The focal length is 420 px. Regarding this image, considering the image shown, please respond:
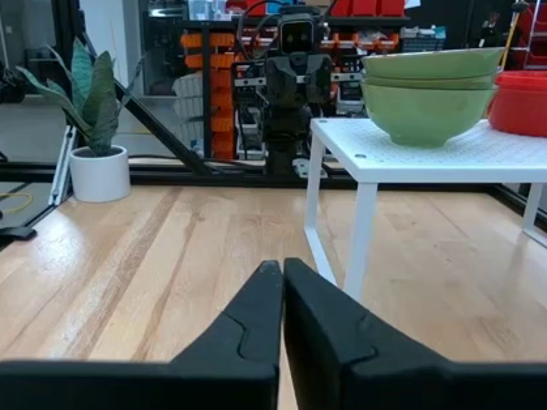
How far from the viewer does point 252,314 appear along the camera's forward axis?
0.072 meters

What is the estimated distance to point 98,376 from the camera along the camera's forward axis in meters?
0.034

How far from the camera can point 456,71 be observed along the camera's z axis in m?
0.415

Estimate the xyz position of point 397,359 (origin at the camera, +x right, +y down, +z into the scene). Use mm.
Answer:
(17, 21, 60)

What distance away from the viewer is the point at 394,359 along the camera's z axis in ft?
0.195

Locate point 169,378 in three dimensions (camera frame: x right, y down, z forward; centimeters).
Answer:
(-0.9, 1.4, 3.4)

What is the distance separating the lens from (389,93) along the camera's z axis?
0.440 meters

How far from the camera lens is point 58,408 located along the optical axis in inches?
1.33

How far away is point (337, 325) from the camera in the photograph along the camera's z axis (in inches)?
2.74

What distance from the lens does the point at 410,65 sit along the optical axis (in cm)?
42.1

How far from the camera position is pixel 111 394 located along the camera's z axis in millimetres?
34

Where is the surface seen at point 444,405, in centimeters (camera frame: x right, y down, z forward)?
(1.4, 1.7, 3.7)
